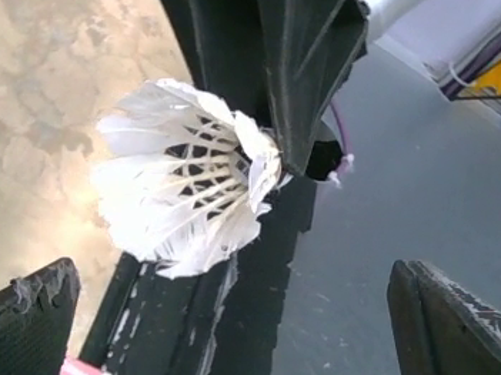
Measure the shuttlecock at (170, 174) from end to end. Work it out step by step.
True size ≈ 6.7 cm
Opposite edges: (97, 127), (258, 230)
Apparent size = √((258 − 97)² + (230 − 127)²) = 191 px
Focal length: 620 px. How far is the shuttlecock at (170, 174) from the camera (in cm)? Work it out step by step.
Distance from the camera = focal length × true size ÷ apparent size = 620 × 6.7 ÷ 191 = 21.7 cm
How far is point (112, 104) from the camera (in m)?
0.500
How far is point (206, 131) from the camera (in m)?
0.213
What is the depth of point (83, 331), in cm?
37.9
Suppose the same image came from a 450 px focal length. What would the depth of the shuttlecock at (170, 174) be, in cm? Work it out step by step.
Distance from the camera = focal length × true size ÷ apparent size = 450 × 6.7 ÷ 191 = 15.8 cm
